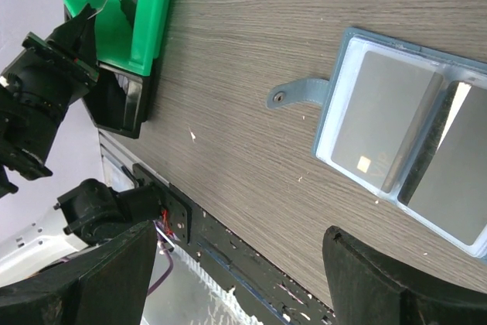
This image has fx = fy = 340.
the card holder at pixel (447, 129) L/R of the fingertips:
right
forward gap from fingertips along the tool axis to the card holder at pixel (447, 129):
2.7in
